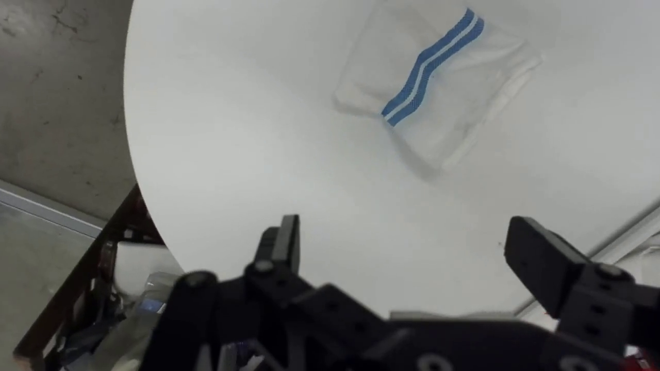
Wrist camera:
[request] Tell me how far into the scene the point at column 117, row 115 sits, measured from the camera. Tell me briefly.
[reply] Looks like 1268 mm.
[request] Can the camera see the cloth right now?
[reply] yes
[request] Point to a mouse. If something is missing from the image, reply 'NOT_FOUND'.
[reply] NOT_FOUND
